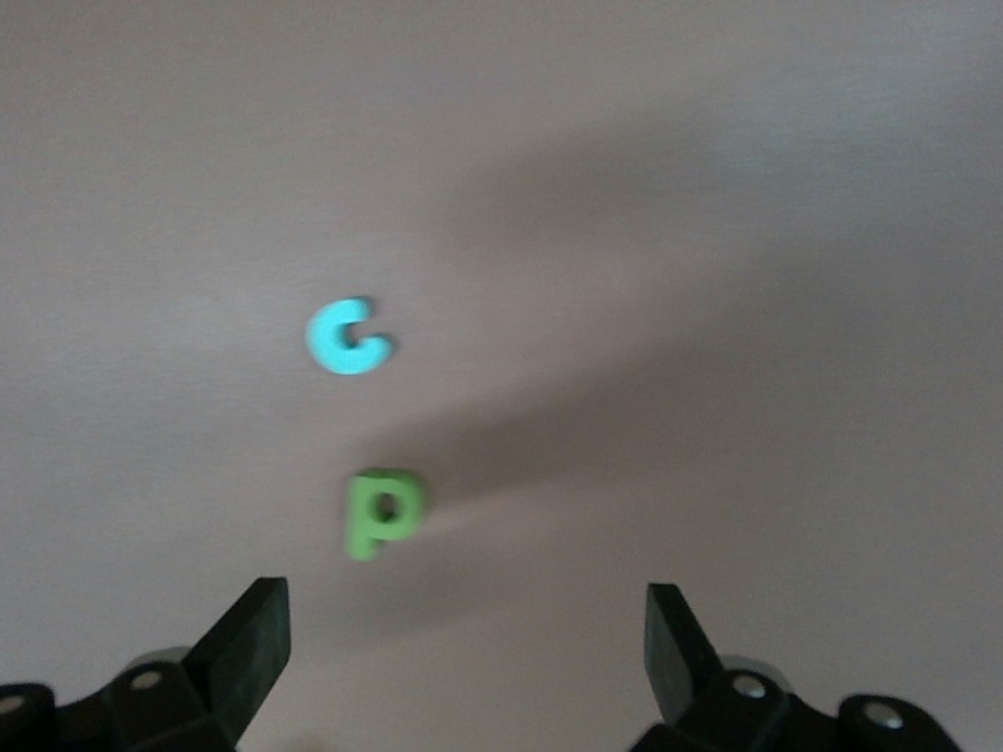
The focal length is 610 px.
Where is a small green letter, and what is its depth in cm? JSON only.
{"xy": [378, 520], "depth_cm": 23.1}
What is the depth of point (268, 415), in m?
0.227
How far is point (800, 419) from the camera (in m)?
0.234
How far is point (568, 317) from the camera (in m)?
0.223
